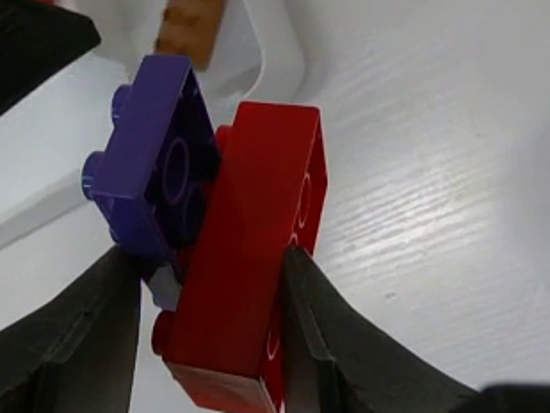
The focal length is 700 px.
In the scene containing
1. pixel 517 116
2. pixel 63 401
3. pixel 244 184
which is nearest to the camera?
pixel 63 401

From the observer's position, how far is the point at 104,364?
0.107 meters

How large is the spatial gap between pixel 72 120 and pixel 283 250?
306 millimetres

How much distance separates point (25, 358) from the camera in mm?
84

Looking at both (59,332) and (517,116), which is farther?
(517,116)

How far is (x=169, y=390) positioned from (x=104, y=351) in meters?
0.298

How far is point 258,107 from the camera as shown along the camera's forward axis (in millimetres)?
158

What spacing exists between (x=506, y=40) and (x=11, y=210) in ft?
1.006

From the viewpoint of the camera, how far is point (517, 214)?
29.9 cm

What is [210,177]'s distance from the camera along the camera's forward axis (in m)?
0.148

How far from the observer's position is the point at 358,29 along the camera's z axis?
327mm

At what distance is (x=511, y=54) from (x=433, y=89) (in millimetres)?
36

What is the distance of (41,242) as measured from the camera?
434mm

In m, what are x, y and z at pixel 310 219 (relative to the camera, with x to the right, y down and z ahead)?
(0.008, 0.003, 0.161)

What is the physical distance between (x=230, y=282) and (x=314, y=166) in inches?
1.41

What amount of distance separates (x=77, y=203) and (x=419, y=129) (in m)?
0.211

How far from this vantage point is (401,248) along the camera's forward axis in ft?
1.064

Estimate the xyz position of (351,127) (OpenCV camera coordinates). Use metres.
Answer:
(0.036, -0.038, 0.331)

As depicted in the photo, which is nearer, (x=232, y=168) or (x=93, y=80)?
(x=232, y=168)

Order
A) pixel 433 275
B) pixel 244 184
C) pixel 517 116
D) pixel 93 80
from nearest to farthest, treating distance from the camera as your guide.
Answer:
pixel 244 184 → pixel 517 116 → pixel 433 275 → pixel 93 80

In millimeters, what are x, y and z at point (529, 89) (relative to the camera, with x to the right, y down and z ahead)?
(105, -49, 293)

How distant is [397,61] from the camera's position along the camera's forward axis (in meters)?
0.319

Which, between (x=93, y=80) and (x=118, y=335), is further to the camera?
(x=93, y=80)
